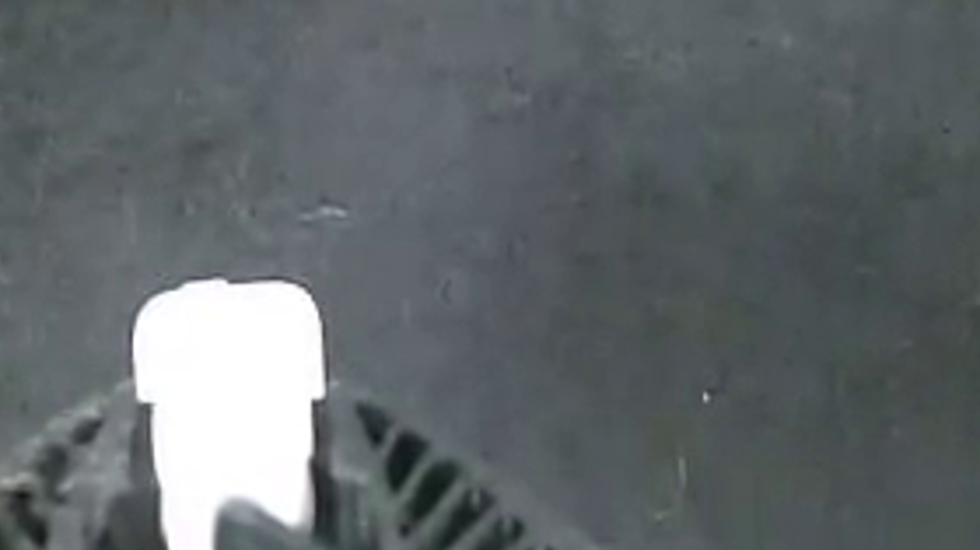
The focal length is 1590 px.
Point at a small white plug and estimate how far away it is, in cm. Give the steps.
Pixel: (222, 383)
Edges: (152, 439), (313, 439)
Apparent size = 313 - 152 = 161 px
Actual size ≈ 1.3 cm
Distance = focal length * actual size / apparent size = 1590 * 1.3 / 161 = 12.8 cm
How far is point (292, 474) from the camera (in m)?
0.12
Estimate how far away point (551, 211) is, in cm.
21.6
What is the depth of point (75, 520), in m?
0.11
